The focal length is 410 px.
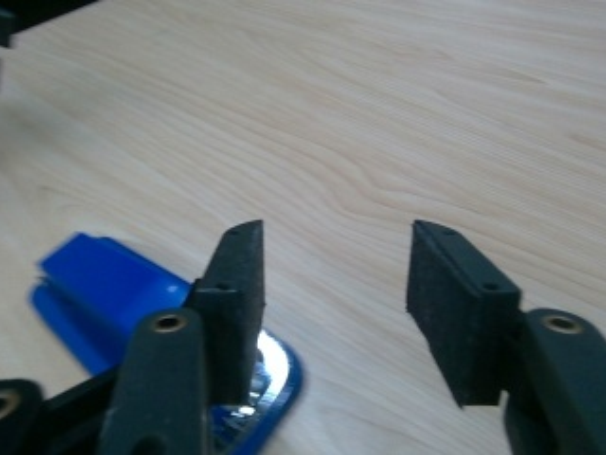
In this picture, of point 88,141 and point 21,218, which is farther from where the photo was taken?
point 88,141

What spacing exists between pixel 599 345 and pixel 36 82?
44.1cm

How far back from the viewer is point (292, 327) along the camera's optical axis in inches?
7.15

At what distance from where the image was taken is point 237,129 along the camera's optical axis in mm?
287

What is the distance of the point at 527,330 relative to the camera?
6.7 centimetres

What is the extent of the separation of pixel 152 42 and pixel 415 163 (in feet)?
0.981

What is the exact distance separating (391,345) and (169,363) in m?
0.128

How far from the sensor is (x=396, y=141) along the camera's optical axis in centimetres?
26.2

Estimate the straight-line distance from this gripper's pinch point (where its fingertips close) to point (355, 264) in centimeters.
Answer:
9.1

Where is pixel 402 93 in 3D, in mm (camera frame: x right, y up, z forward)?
(72, 97, 298)

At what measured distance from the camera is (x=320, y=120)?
0.935ft

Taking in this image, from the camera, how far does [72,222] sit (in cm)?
24.0

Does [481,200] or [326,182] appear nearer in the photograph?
[481,200]

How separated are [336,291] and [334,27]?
289 millimetres

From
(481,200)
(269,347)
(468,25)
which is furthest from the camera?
(468,25)

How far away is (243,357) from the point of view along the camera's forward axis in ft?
0.250

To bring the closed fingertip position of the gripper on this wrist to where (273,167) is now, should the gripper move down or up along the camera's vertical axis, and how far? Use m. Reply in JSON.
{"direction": "up", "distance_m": 0.044}

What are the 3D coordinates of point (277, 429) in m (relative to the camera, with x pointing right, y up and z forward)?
(-0.010, -0.076, 0.154)

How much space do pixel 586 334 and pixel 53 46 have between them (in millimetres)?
504

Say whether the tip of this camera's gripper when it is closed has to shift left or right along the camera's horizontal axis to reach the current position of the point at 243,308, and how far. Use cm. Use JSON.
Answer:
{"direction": "left", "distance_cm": 1.9}

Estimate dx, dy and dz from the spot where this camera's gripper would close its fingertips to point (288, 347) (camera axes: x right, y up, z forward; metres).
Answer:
(-0.014, -0.042, 0.053)

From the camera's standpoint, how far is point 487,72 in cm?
30.7

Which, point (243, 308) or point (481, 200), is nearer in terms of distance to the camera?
point (243, 308)

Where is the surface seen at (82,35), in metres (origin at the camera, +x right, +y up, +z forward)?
(-0.232, 0.203, 0.430)

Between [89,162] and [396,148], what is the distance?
204 millimetres

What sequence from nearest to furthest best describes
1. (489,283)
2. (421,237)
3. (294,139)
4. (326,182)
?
(489,283), (421,237), (326,182), (294,139)

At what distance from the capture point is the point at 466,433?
0.482 ft
